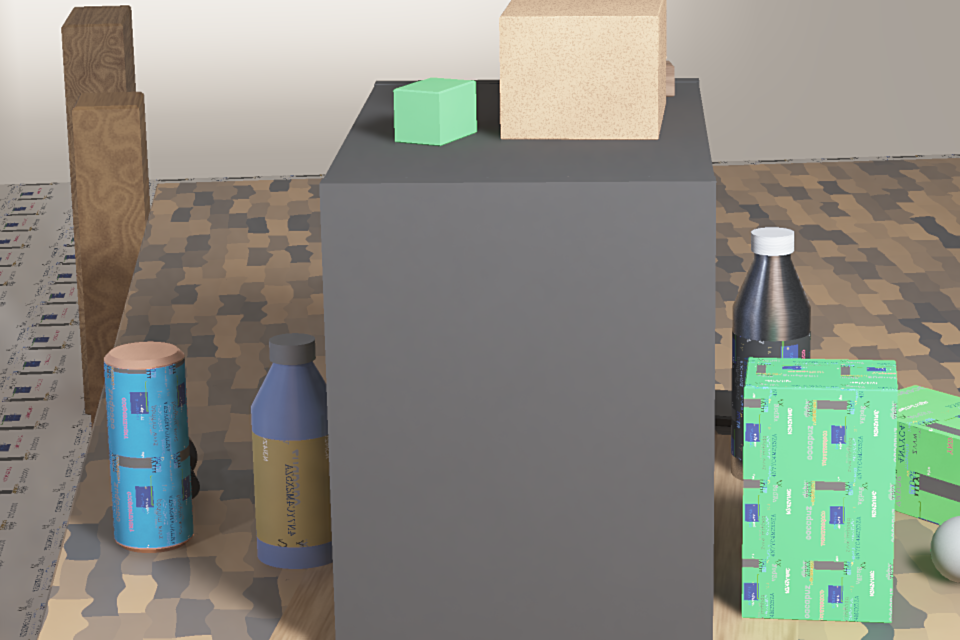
Estimate the camera's range to the bottle @ (292, 458). I need it in metres. Tell me briefly.
Answer:
1.62 metres.
Work out how far point (324, 508) is from the can @ (149, 446). I need it in metres. Answer in a sentence.
Answer:
They're about 0.12 metres apart.
what depth is the block @ (435, 111) at
I need it in metres. Tell me briefly.
Answer:
Estimated at 1.51 metres.
Work out which of the can @ (149, 446) and point (207, 354) is closer to the camera. Answer in a sentence.
Answer:
It looks like the can @ (149, 446) is nearer.
Depth estimate for the box @ (819, 489), please. I need it in metres. Tell me briefly.
Answer:
Depth: 1.51 metres.
how far apart the block @ (435, 111) and the bottle @ (292, 458)
I need it in metres. Tell me briefly.
Answer:
Just about 0.26 metres.
How far into the scene is point (72, 484), counting from the camera in metres? Answer in a sentence.
Answer:
Point (72, 484) sits about 3.97 metres away.
